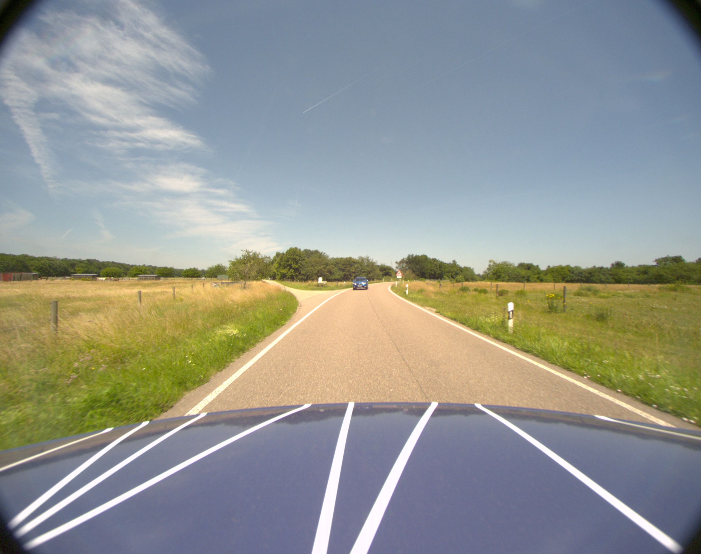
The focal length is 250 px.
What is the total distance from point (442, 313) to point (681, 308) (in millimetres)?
19312

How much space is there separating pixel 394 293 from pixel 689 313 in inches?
768

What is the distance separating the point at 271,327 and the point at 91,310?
11.5m

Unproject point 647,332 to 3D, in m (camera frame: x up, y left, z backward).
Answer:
(-1.87, -10.44, -8.69)

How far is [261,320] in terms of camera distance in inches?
315

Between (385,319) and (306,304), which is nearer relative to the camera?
(385,319)

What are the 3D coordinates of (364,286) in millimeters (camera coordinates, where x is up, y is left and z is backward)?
(-826, -1606, -30809)

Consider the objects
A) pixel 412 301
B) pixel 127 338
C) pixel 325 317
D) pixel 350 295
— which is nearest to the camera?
pixel 127 338

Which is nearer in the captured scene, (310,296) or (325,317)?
(325,317)

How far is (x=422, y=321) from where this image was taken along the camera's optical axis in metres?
9.42

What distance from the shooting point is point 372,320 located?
9.35 metres

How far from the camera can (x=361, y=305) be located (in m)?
14.0

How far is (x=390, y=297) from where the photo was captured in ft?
66.7

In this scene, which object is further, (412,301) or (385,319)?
(412,301)

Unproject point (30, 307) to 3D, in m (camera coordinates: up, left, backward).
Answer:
(-1.50, 17.44, -13.36)

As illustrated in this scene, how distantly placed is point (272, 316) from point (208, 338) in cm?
264

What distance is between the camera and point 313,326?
860 cm

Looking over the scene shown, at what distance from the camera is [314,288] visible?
34861 mm

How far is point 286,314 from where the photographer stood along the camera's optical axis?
1047cm

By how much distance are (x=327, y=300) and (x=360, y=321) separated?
857cm

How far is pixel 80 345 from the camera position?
4.82 metres

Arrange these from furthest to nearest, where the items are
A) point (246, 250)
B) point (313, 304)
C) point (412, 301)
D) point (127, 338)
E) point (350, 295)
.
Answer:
point (246, 250) > point (350, 295) > point (412, 301) > point (313, 304) > point (127, 338)

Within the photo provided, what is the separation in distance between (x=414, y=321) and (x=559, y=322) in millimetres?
7076
